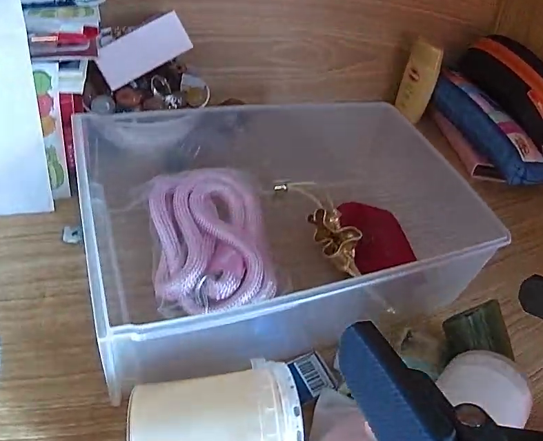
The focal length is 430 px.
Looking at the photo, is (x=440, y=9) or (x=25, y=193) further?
(x=440, y=9)

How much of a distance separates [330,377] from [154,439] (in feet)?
0.391

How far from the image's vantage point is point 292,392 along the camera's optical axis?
0.160m

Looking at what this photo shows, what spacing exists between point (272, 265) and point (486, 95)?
36.7 centimetres

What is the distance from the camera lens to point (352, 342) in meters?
0.109

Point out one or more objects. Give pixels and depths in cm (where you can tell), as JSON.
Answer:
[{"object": "red pouch", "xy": [372, 233], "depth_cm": 31.3}, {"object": "clear plastic bin", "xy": [468, 236]}, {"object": "bagged pink rope", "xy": [209, 236]}, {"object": "white jar", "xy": [209, 437], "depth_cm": 14.8}]

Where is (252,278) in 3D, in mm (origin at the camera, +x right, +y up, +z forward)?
(-11, -34, 245)

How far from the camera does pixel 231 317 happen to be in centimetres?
17.1

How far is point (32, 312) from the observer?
222mm

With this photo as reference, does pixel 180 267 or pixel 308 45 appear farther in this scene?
pixel 308 45

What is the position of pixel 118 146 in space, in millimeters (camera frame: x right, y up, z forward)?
(-103, 51, 273)

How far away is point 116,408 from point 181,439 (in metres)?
0.070

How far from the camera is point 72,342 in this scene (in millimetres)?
216

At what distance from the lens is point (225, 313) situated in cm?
17.1

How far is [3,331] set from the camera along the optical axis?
207 mm

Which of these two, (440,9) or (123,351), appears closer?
(123,351)

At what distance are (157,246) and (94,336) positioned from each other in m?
0.068

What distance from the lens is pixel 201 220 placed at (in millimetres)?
269
